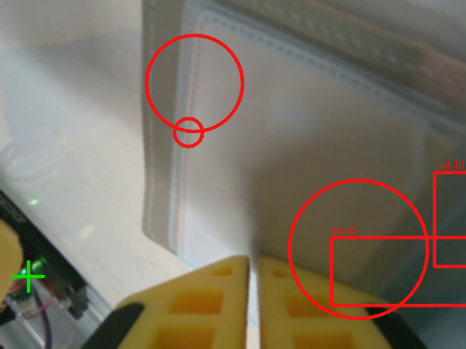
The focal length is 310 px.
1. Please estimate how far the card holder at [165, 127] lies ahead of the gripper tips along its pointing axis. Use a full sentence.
Counting only the direction the gripper points, the card holder at [165, 127] is ahead of the jaw tips by 2.5cm.
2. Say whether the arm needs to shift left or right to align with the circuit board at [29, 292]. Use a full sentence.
To line up with the circuit board at [29, 292], the gripper must shift left.
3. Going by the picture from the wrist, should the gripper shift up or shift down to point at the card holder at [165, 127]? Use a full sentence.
Pointing the TCP at the card holder at [165, 127] means moving it in the image up.
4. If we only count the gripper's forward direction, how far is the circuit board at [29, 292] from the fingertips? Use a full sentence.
Counting only the direction the gripper points, the circuit board at [29, 292] is ahead of the jaw tips by 14.4cm.
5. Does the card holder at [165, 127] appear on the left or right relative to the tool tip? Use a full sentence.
In the photo, the card holder at [165, 127] is found to the left of the gripper.
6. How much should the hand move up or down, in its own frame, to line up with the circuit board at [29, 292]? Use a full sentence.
To line the gripper up with the circuit board at [29, 292] in its own frame, it must move 18.5cm down.
